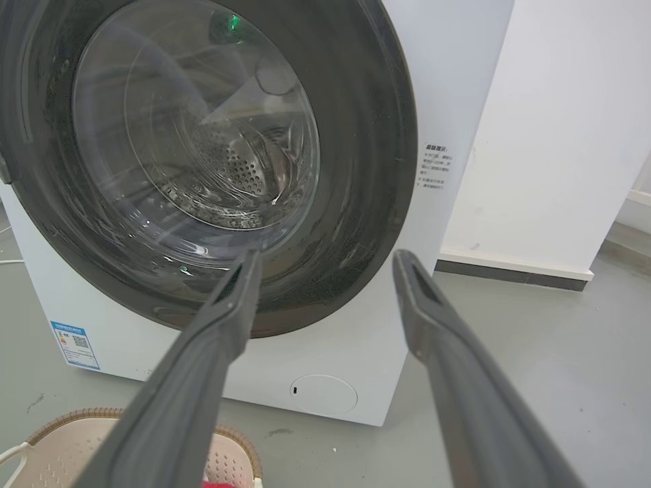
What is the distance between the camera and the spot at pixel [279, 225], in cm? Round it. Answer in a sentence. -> Seen from the camera, the spot at pixel [279, 225] lies at a depth of 43 cm.
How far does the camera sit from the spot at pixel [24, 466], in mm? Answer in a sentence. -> The spot at pixel [24, 466] appears at a camera distance of 386 mm.
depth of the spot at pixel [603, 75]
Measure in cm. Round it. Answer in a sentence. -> The estimated depth of the spot at pixel [603, 75] from the camera is 77 cm.
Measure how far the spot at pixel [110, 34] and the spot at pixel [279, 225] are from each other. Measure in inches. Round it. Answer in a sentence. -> From the spot at pixel [110, 34] to the spot at pixel [279, 225] it is 11 in.
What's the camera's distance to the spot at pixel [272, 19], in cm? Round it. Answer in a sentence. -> The camera is separated from the spot at pixel [272, 19] by 29 cm.
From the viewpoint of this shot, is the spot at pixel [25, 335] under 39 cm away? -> no
